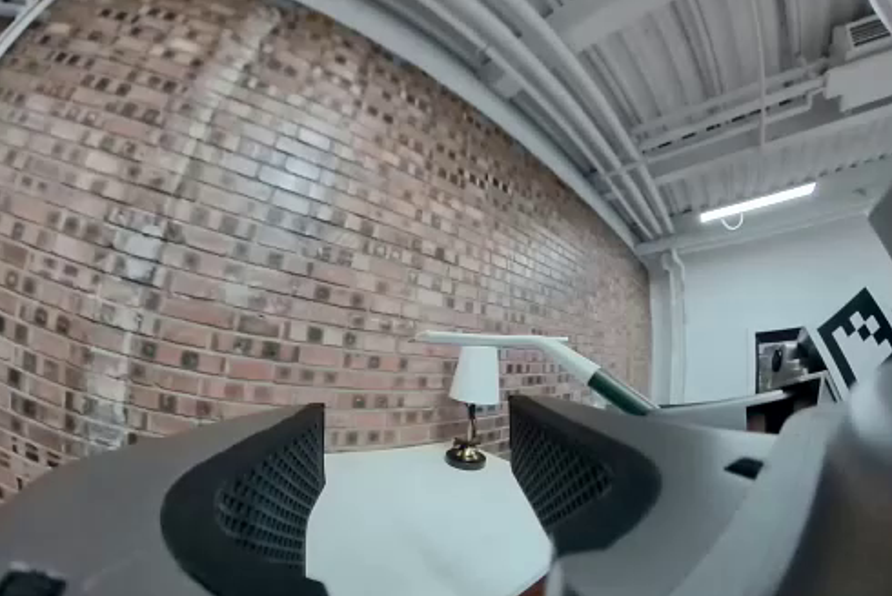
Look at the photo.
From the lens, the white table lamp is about 80 cm away.
